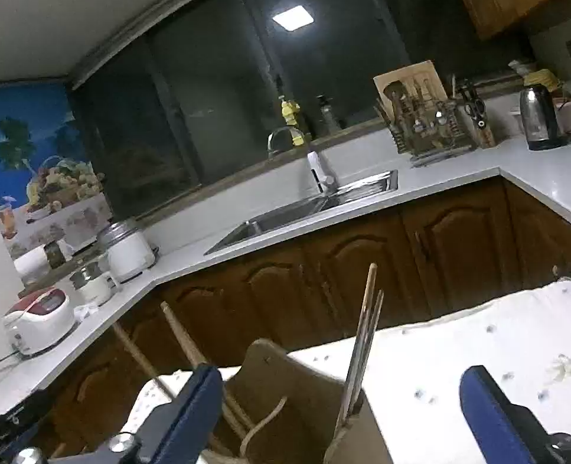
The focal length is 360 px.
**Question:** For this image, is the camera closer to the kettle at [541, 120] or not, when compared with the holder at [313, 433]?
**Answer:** No.

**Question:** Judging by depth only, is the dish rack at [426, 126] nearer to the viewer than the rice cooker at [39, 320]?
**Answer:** No.

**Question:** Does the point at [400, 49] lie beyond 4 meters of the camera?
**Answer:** No.

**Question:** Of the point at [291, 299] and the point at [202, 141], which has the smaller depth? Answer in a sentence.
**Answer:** Of the point at [291, 299] and the point at [202, 141], nearest the camera position is the point at [291, 299].

